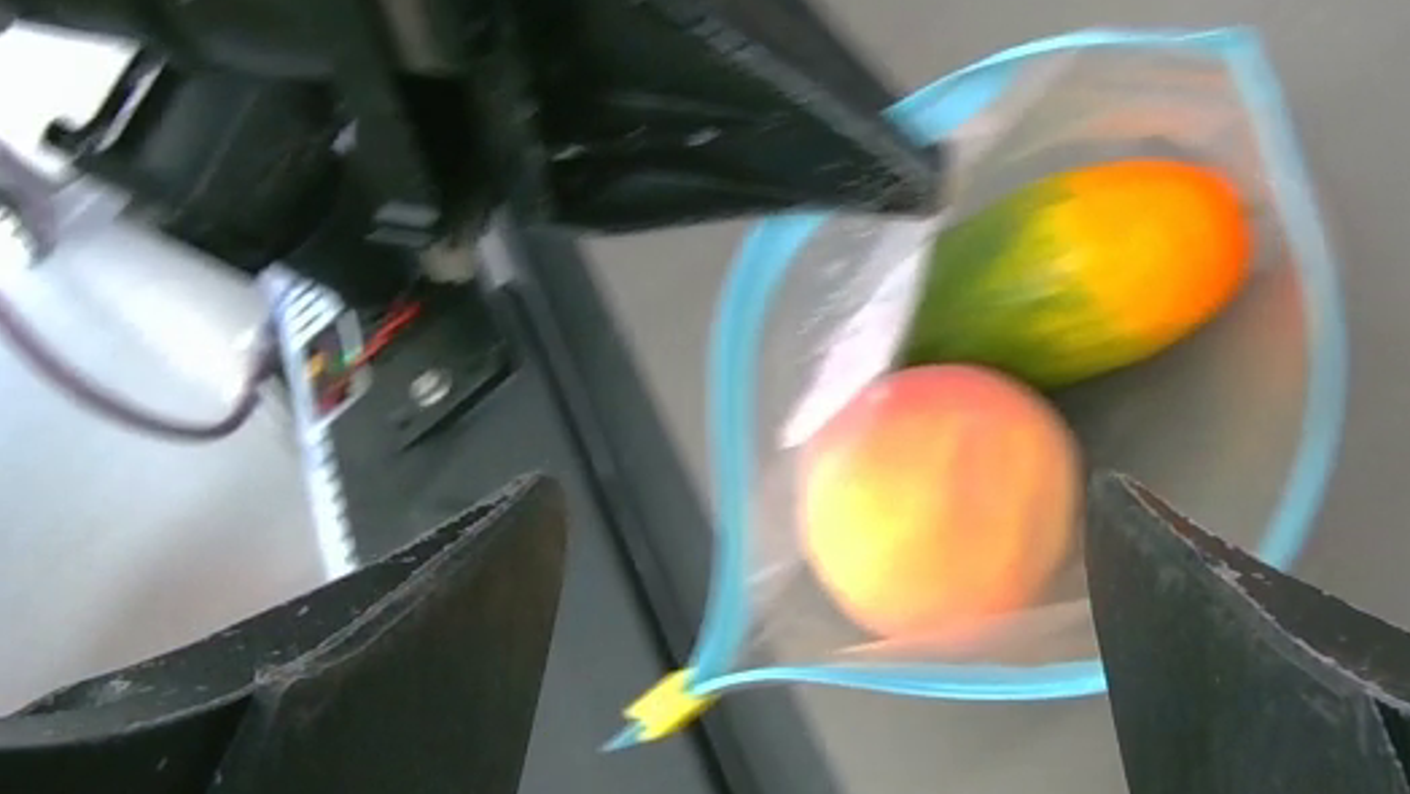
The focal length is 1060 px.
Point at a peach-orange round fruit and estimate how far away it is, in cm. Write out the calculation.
Location: (943, 485)
Endpoints: (940, 367), (940, 633)
Size in the image = 633 - 367 = 266 px
True size: about 7.0 cm
Depth = focal length * true size / size in the image = 1060 * 7.0 / 266 = 27.9 cm
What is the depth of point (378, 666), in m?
0.09
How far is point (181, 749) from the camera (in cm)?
6.2
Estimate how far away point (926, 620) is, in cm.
26.6
